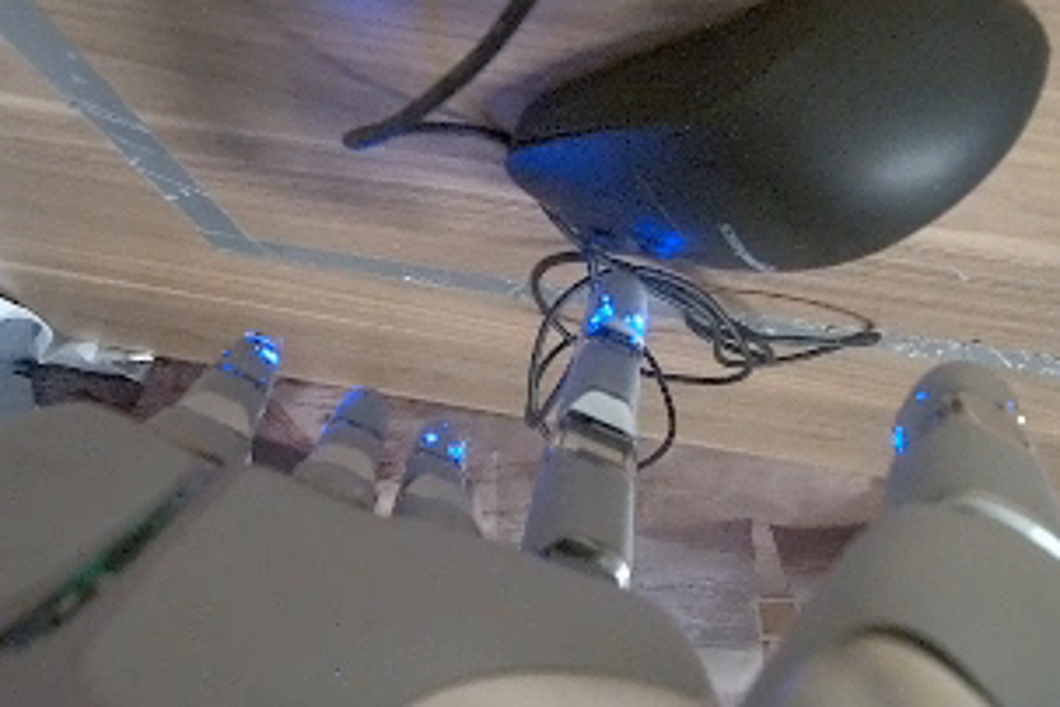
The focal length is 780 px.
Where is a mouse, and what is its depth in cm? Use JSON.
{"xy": [778, 138], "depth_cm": 13.5}
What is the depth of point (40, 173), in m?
0.27
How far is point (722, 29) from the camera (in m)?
0.14
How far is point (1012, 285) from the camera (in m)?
0.23
